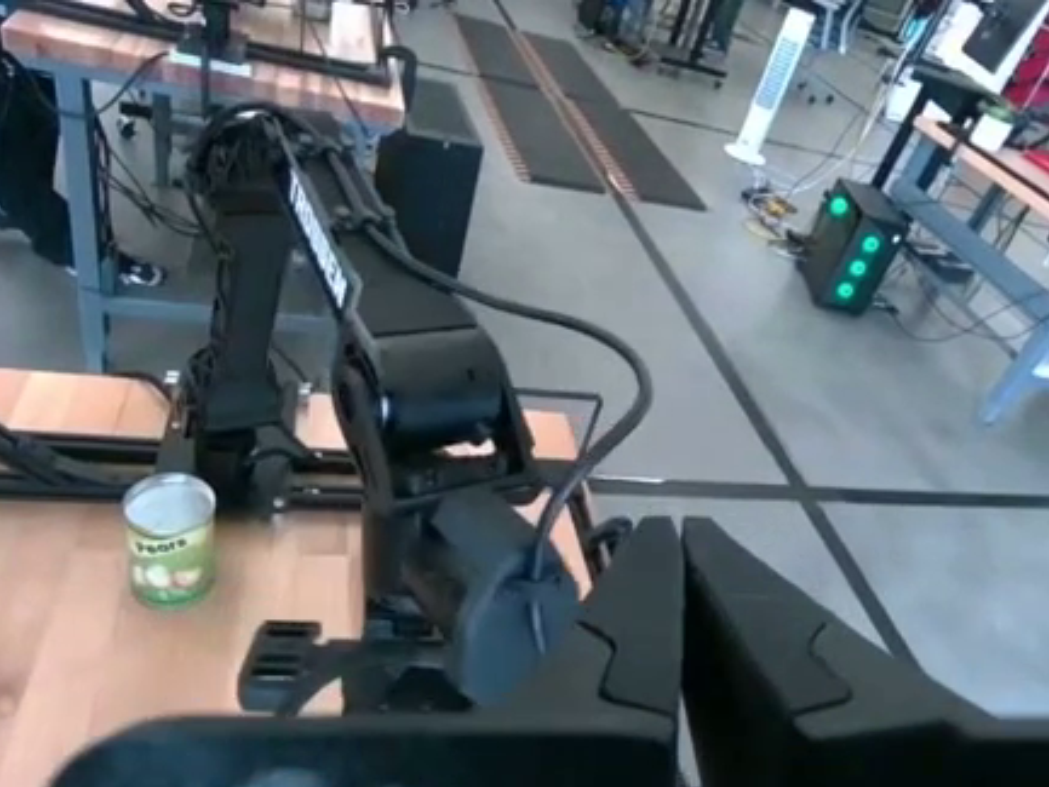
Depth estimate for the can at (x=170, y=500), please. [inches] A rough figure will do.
25 in.
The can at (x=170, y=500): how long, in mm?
116 mm.
